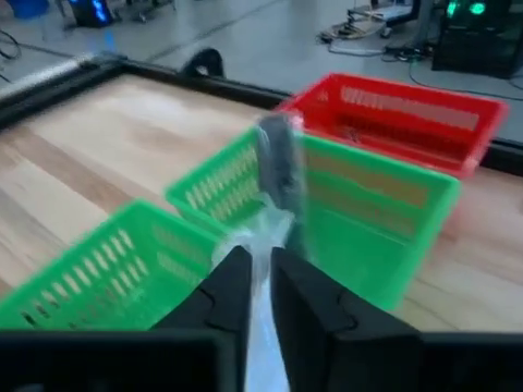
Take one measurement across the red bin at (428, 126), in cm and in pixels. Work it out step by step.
Physical span ≈ 15.5 cm
Edges: (309, 88), (488, 142)
Span in pixels = √((488 − 309)² + (142 − 88)²) = 187 px
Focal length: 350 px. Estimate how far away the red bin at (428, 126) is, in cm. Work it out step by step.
Distance = focal length × physical span ÷ span in pixels = 350 × 15.5 ÷ 187 = 29.0 cm
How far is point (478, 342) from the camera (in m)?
0.035
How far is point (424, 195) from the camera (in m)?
0.225
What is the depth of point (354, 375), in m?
0.051
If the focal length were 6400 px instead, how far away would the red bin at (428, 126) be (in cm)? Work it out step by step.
Distance = focal length × physical span ÷ span in pixels = 6400 × 15.5 ÷ 187 = 530.5 cm
